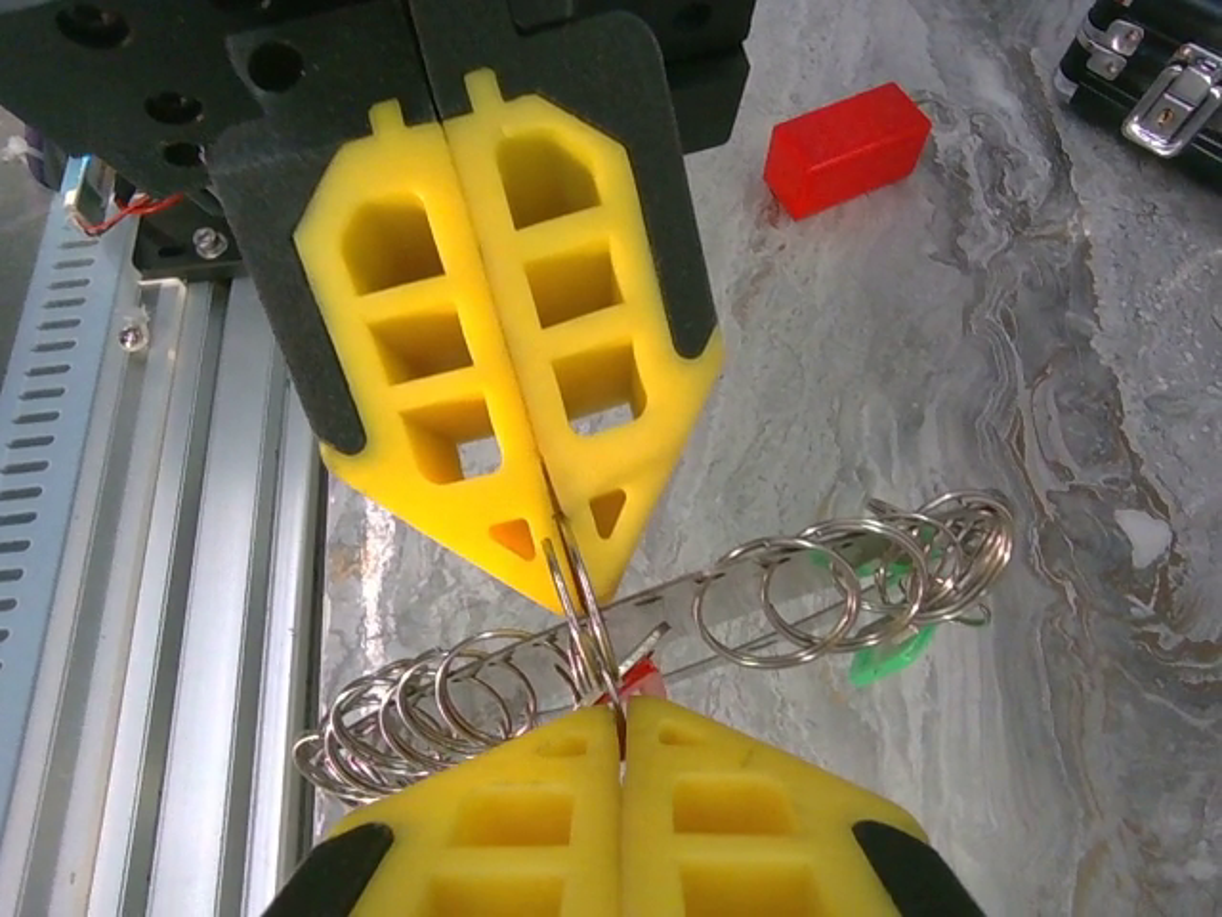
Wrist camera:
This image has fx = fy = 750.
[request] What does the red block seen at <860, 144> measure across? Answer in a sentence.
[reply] The width of the red block seen at <860, 144> is 4 centimetres.
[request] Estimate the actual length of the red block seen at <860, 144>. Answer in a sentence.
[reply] In real life, the red block seen at <860, 144> is about 7 centimetres long.
